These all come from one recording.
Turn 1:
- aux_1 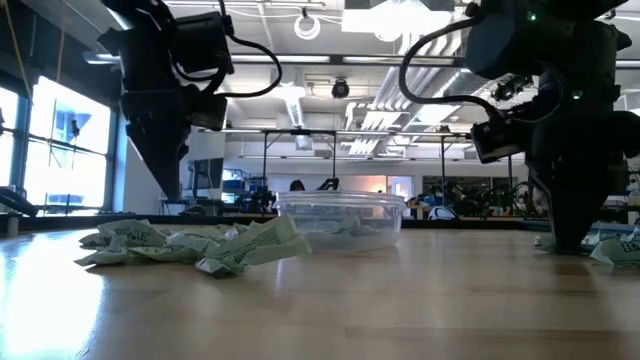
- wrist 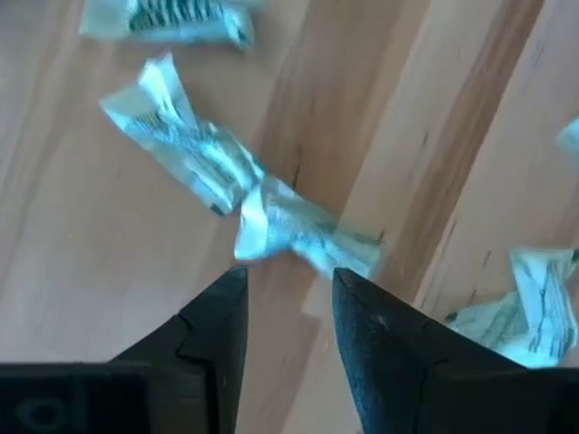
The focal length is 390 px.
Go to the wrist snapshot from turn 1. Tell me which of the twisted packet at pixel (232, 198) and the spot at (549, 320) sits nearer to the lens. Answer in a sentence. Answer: Of the spot at (549, 320) and the twisted packet at pixel (232, 198), the one nearer the lens is the twisted packet at pixel (232, 198).
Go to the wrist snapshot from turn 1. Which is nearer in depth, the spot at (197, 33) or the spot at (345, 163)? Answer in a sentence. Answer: Measured from the camera, the closer of the spot at (197, 33) and the spot at (345, 163) is the spot at (197, 33).
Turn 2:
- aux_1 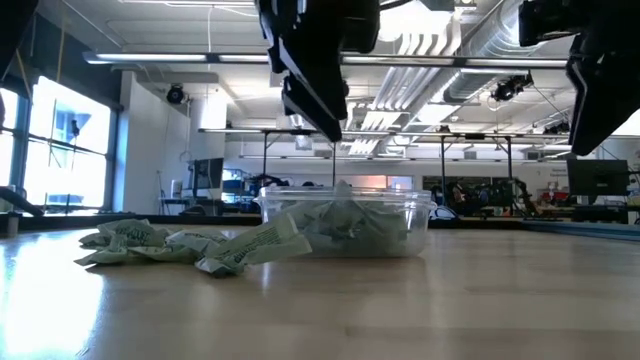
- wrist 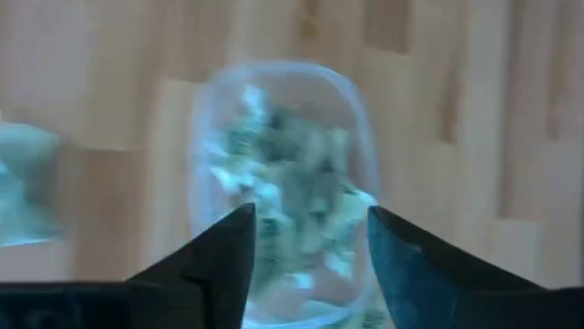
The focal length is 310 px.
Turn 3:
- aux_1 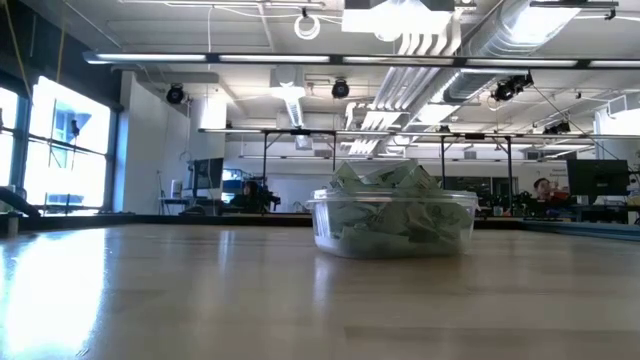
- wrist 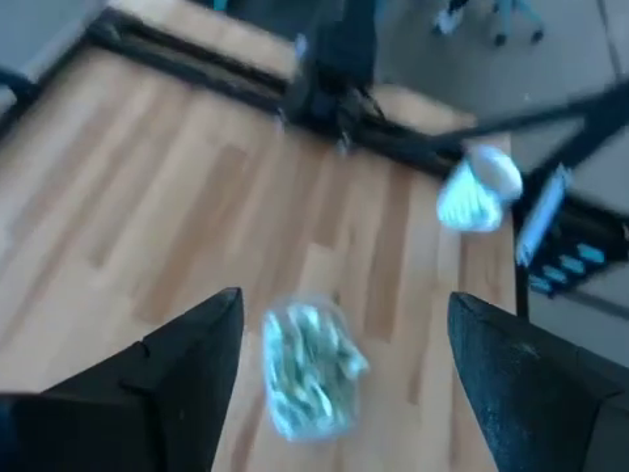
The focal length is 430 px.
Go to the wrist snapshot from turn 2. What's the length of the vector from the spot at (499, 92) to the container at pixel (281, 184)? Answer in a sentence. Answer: The actual distance between the spot at (499, 92) and the container at pixel (281, 184) is close to 199 millimeters.
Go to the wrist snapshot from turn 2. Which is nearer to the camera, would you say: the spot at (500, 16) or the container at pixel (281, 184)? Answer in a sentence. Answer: Comparing the spot at (500, 16) and the container at pixel (281, 184), the smaller distance from the camera belongs to the container at pixel (281, 184).
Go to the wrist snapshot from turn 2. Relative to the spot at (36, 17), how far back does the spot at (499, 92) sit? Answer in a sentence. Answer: Behind the spot at (36, 17), at a greater camera distance, sits the spot at (499, 92), by 76 millimeters.
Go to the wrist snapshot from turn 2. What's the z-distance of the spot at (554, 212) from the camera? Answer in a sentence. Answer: Measured from the camera, the spot at (554, 212) is 269 millimeters away.
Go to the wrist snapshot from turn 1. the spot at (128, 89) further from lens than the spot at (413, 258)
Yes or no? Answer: No.
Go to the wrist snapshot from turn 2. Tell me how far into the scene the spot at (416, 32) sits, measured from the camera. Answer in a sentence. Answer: The z-distance from the camera to the spot at (416, 32) is 243 millimeters.
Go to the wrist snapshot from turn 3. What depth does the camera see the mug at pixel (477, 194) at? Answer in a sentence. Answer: Seen from the camera, the mug at pixel (477, 194) lies at a depth of 576 millimeters.
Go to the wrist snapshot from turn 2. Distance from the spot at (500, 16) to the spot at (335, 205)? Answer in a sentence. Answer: A string stretched from the spot at (335, 205) to the spot at (500, 16) would measure 212 millimeters.
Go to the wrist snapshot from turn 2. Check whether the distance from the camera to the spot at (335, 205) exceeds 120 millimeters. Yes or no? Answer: Yes.
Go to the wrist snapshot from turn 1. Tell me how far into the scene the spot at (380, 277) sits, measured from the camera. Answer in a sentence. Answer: The camera sees the spot at (380, 277) at a depth of 163 millimeters.
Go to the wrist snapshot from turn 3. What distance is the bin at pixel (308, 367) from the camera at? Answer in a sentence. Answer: The z-distance from the camera to the bin at pixel (308, 367) is 444 millimeters.
